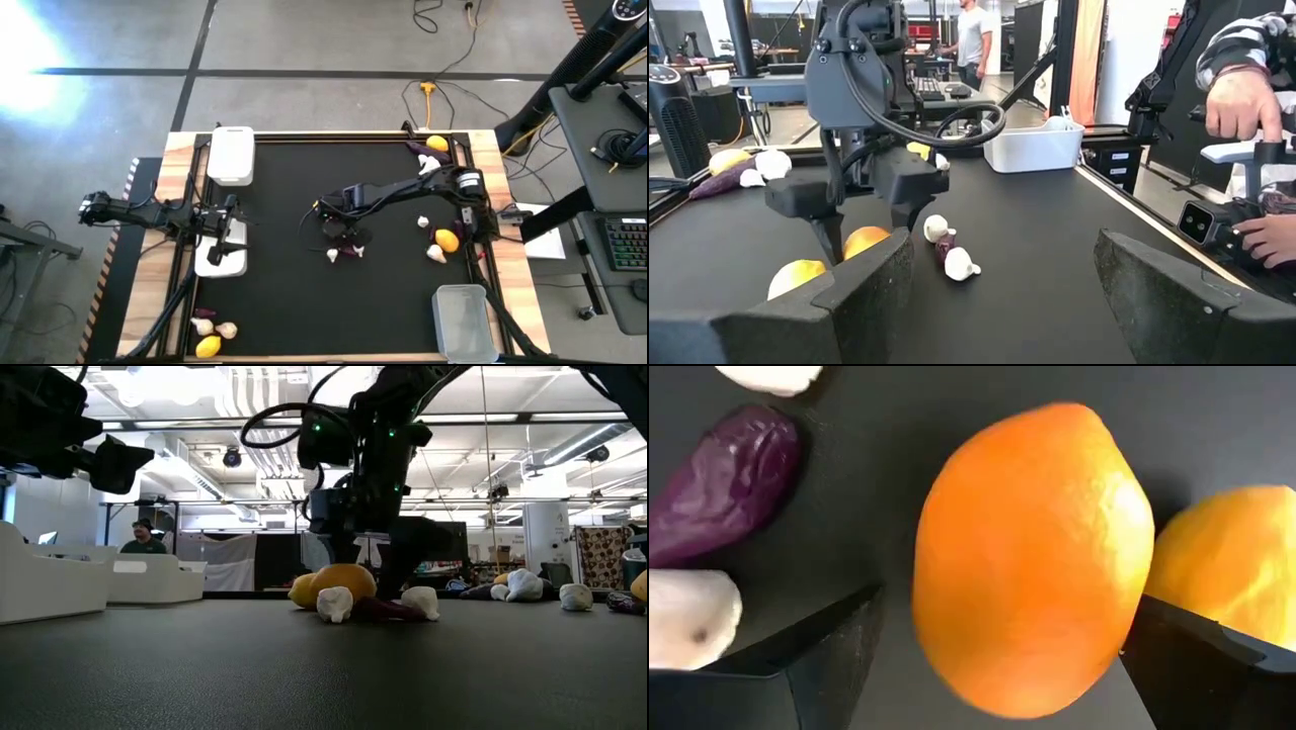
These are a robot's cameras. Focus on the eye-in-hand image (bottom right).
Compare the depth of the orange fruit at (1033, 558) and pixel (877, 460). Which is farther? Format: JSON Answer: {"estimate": "pixel (877, 460)"}
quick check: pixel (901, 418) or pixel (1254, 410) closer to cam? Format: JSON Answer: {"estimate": "pixel (901, 418)"}
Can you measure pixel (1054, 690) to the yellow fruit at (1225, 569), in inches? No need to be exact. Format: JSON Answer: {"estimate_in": 2}
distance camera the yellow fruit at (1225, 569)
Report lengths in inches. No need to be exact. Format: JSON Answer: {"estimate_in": 4}
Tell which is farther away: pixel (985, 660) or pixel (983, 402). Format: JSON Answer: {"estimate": "pixel (983, 402)"}
